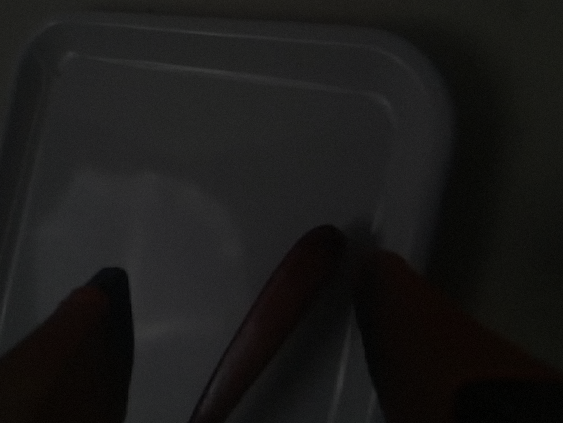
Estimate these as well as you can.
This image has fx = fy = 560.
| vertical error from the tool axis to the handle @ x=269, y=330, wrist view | Down 1.1 inches |
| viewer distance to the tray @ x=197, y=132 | 7.7 inches |
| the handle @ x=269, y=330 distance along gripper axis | 1.2 inches |
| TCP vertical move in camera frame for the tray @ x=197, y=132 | Up |
